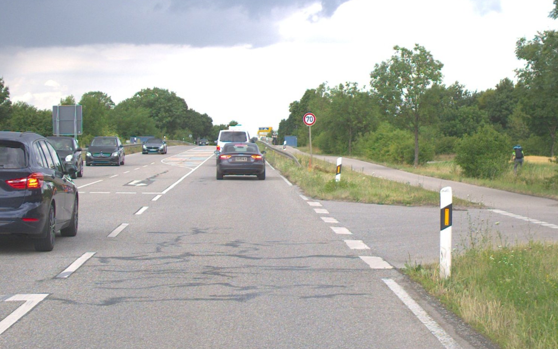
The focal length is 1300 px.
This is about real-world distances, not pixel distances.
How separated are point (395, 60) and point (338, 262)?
53.4 metres

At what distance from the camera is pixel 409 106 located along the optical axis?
67.4 m

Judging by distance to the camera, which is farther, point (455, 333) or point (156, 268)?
point (156, 268)

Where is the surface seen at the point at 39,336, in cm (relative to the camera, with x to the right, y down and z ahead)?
(-188, 126, 1018)

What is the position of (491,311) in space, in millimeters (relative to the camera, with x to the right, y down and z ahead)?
(1815, 1158, 11109)

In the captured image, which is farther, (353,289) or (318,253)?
(318,253)

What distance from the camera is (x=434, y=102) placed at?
69006 millimetres

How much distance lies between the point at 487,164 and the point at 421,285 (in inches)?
1517

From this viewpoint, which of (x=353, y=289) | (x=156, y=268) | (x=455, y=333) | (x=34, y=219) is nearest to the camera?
(x=455, y=333)

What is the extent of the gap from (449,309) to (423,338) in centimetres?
187

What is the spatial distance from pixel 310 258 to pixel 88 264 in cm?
296

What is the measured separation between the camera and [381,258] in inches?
665

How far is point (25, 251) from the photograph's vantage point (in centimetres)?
1761

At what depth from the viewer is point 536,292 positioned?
37.5 ft

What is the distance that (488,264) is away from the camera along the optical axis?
14.4 metres

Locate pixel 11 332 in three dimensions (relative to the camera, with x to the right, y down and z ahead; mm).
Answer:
(-2125, 1245, 10291)

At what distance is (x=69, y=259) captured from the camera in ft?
53.9

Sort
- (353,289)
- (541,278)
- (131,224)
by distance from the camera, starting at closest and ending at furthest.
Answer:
(541,278), (353,289), (131,224)

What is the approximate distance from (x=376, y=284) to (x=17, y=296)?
12.6ft

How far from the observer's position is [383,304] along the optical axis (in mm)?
12318

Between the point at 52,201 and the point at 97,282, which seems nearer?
the point at 97,282

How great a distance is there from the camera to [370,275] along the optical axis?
14.9 meters

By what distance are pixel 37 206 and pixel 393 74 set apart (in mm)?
52939
